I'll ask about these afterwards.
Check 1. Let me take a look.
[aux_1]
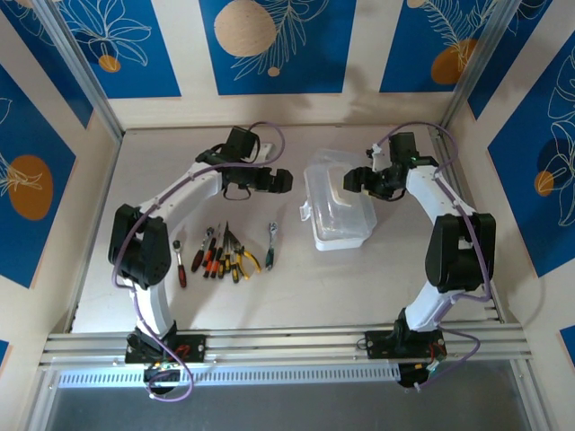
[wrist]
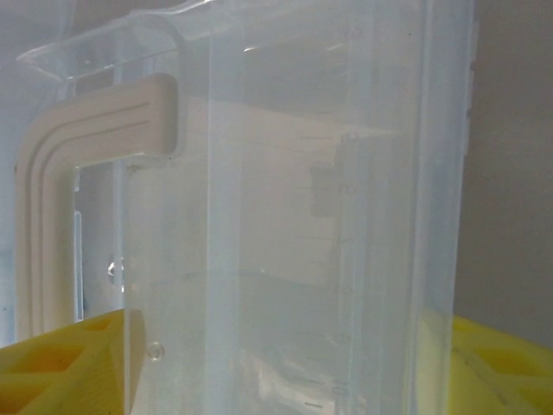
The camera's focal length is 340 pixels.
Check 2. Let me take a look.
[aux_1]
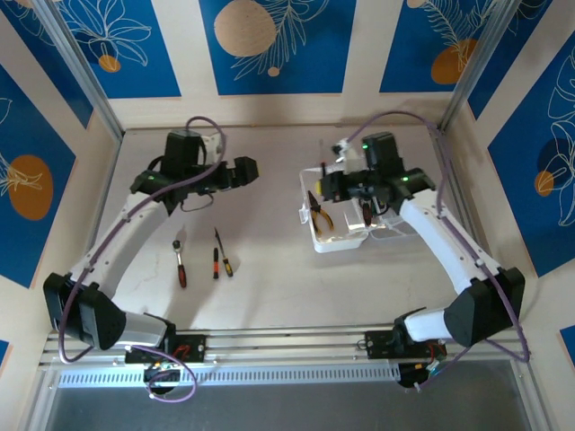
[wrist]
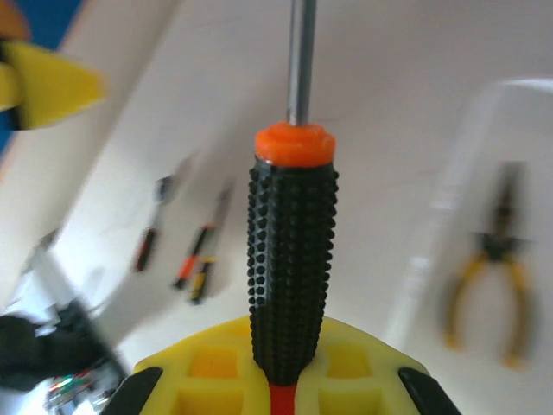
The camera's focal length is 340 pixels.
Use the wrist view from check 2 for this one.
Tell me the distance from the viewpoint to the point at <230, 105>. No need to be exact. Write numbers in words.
Twenty inches
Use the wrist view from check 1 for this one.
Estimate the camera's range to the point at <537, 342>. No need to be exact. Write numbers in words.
Six inches
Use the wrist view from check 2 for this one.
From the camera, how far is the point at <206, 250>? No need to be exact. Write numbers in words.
Eighteen inches
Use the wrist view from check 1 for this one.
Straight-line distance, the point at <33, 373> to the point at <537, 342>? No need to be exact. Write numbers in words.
Eight inches
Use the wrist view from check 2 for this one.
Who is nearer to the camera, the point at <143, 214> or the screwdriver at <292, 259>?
The screwdriver at <292, 259>
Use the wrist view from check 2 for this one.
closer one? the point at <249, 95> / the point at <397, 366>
The point at <397, 366>
